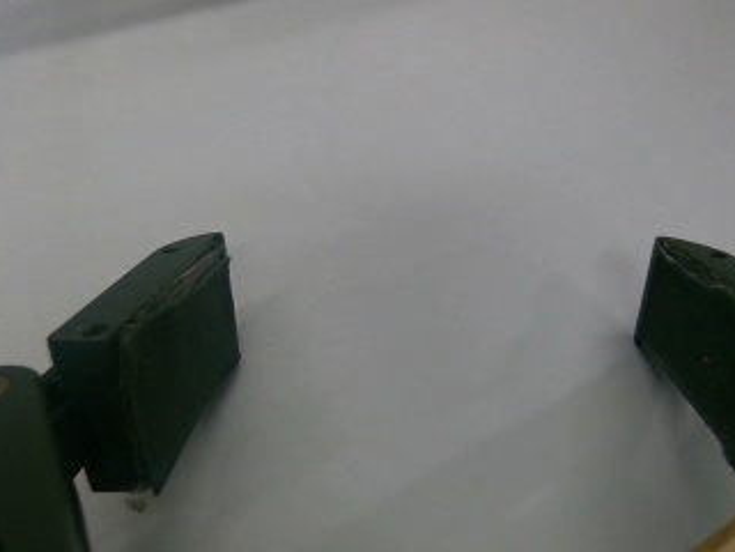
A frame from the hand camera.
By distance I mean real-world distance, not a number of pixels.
distance from the spot at (726,109) to the spot at (242,399) is roughly 15.7 centimetres
Of the two, the spot at (65,231) and the spot at (554,67), the one nearest the camera is the spot at (65,231).
From the camera, the spot at (178,146) is more distant than the spot at (242,399) by 4.0 centimetres.
